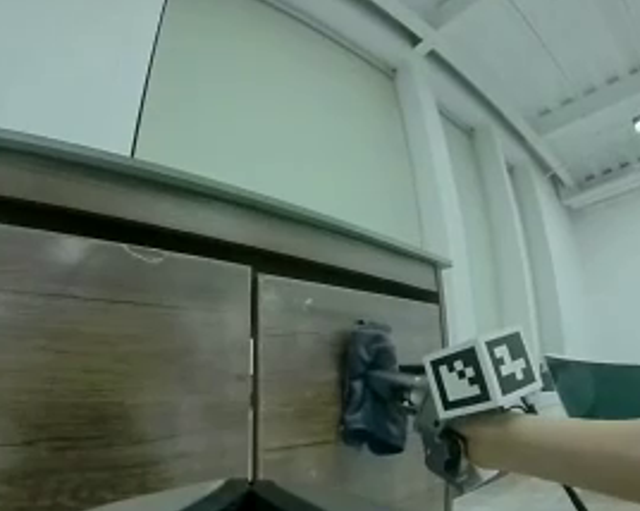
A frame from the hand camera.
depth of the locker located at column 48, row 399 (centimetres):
23.0
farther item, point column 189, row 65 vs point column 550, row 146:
point column 550, row 146
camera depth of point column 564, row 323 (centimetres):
298.9
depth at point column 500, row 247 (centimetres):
268.8
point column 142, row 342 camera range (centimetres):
30.1
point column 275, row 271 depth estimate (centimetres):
43.4
